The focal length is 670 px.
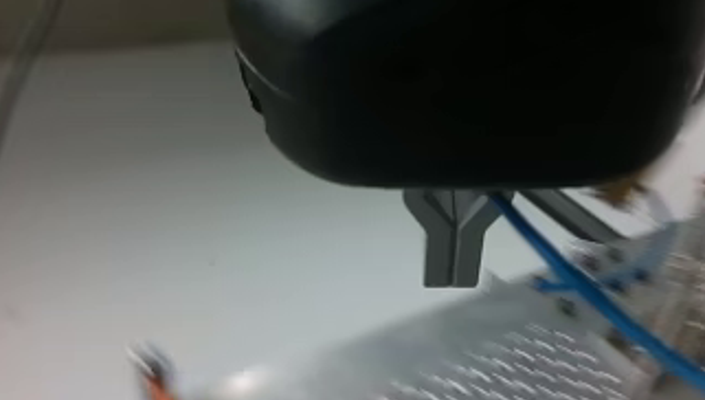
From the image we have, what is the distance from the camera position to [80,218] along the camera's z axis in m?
1.680

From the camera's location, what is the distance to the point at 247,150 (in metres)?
2.045

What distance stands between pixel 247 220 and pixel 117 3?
3.737ft

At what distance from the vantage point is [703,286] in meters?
0.341

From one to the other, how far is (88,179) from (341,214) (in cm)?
66.9

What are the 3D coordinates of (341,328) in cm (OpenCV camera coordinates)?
(-2.4, 28.4, 147.0)

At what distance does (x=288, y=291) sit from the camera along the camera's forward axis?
155.0 cm

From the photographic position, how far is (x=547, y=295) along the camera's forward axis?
0.497 metres

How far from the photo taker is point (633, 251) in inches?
21.96

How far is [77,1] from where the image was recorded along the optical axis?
234.8cm

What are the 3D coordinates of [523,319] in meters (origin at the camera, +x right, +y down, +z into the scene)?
(0.123, 0.086, 0.472)

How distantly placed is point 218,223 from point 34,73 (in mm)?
988

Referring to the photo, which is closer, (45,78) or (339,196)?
(339,196)

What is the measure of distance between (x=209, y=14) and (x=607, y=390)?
249.0 cm

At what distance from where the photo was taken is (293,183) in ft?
6.299

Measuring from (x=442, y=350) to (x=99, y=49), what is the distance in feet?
7.635

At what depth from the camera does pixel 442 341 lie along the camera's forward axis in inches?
17.53

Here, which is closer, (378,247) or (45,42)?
(378,247)

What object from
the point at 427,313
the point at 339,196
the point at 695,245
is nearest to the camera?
the point at 695,245

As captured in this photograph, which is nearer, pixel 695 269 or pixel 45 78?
pixel 695 269

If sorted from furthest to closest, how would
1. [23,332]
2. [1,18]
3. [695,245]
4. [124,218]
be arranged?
[1,18] → [124,218] → [23,332] → [695,245]

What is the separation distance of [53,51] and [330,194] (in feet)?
3.837

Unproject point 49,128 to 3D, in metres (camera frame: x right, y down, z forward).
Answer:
(-0.869, -0.203, 2.008)
